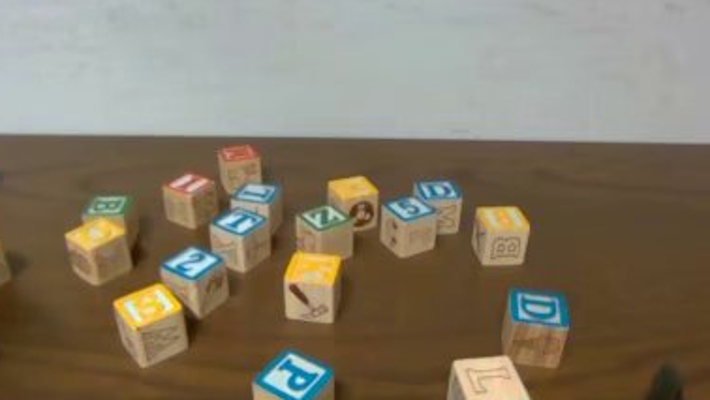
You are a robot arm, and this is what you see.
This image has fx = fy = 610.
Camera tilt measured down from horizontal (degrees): 29 deg
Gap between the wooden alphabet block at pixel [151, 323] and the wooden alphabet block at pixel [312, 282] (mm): 59 mm
